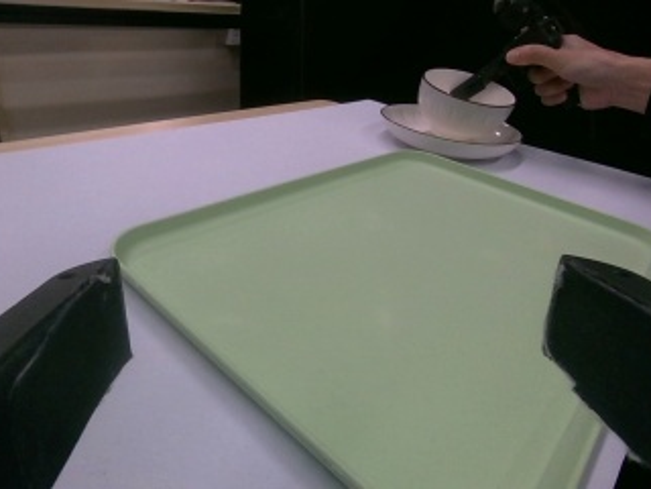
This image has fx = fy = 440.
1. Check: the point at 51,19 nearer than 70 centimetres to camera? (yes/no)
No
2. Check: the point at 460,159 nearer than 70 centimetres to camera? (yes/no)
Yes
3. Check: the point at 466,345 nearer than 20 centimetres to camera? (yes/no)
No
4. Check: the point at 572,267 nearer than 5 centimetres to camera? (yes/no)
No
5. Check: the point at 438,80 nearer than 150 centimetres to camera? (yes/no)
Yes
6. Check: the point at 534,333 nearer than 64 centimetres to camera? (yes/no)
Yes
